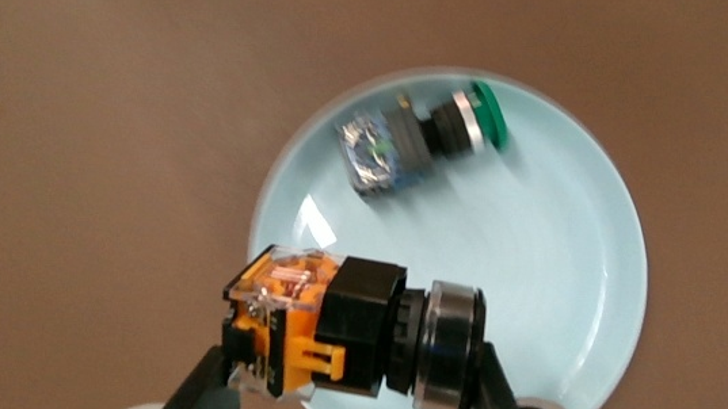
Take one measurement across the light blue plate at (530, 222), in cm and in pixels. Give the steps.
Physical size ≈ 18.0 cm
Edge pixels: (304, 128), (644, 305)
Size in pixels = √((644 − 304)² + (305 − 128)²) = 383 px
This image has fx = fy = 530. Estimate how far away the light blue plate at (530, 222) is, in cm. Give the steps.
Depth = focal length × physical size ÷ size in pixels = 530 × 18.0 ÷ 383 = 24.9 cm
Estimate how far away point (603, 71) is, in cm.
28.2
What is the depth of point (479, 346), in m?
0.129
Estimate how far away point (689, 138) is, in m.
0.270
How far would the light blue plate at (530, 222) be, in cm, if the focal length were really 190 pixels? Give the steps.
Depth = focal length × physical size ÷ size in pixels = 190 × 18.0 ÷ 383 = 8.9 cm
